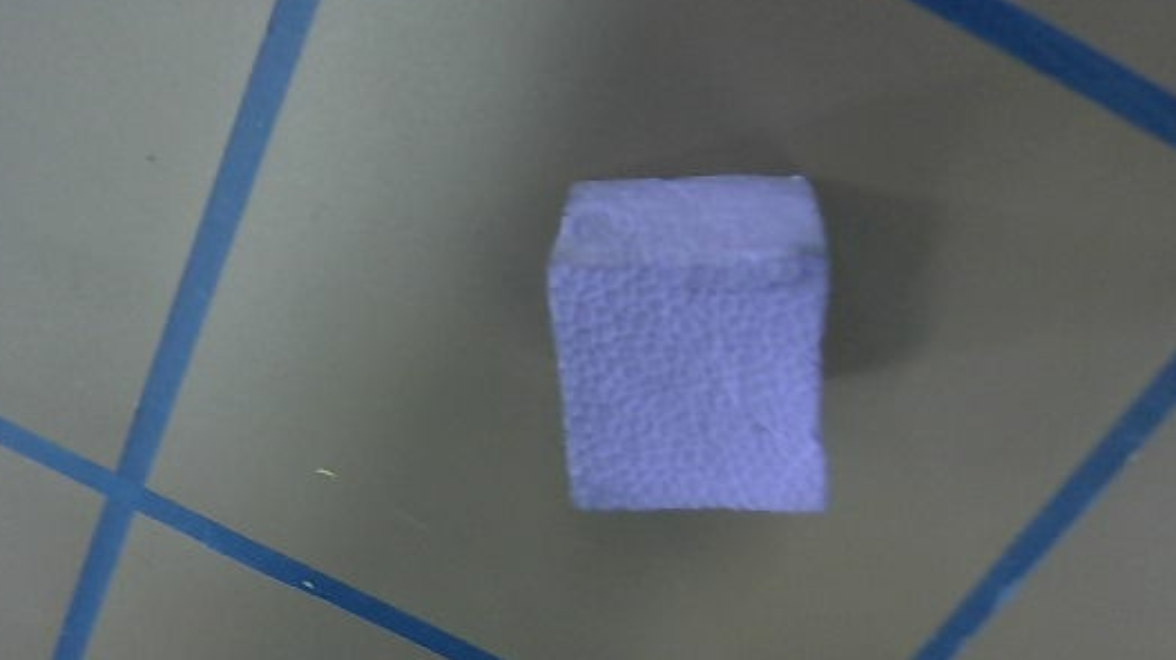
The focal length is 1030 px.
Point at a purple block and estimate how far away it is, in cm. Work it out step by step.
Pixel: (692, 346)
Edges: (554, 344), (822, 344)
Apparent size = 822 − 554 = 268 px
Physical size ≈ 5.3 cm
Distance = focal length × physical size ÷ apparent size = 1030 × 5.3 ÷ 268 = 20.4 cm
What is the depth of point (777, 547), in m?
0.29
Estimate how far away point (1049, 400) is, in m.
0.27
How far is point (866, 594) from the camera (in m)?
0.30
